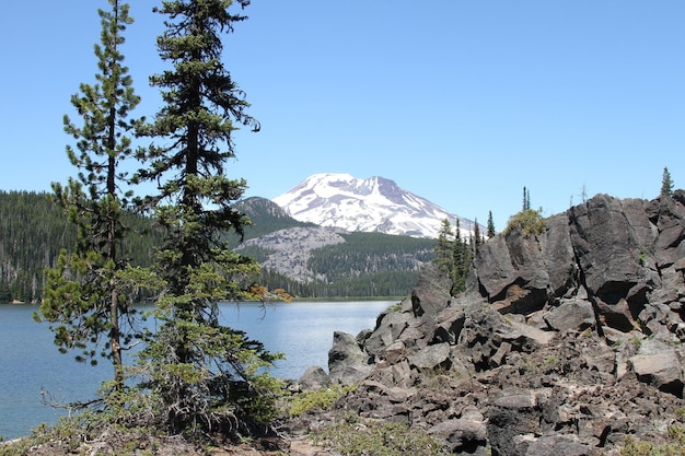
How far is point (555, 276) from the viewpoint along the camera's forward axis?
32.4 m

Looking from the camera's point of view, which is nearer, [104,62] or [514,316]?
[104,62]

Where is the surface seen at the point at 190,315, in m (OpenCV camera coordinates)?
(-4.42, 2.55, 18.09)

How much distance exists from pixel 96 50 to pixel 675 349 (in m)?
23.5

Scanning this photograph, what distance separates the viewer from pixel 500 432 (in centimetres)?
1923

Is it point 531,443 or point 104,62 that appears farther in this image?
point 104,62

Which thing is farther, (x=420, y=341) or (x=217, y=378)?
(x=420, y=341)

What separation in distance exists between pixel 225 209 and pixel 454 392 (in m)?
12.5

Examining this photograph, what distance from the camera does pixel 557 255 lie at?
32844 mm

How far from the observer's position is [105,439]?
17.1 m

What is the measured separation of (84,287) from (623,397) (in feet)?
59.5

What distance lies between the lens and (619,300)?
2848cm

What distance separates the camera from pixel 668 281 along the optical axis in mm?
28156

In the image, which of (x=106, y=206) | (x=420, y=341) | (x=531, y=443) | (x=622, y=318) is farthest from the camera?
(x=420, y=341)

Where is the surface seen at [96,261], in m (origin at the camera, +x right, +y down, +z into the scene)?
(-8.19, 1.13, 20.69)

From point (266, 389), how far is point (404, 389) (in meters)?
9.55

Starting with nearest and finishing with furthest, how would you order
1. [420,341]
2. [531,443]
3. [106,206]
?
[531,443] < [106,206] < [420,341]

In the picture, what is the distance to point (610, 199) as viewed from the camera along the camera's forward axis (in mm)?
30844

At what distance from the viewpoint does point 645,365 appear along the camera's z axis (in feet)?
70.0

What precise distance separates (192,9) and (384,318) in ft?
86.8

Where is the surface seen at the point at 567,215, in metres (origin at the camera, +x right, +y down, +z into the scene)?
(12.16, -0.65, 33.56)

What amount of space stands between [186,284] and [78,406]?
513 centimetres

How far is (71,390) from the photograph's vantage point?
37656 mm
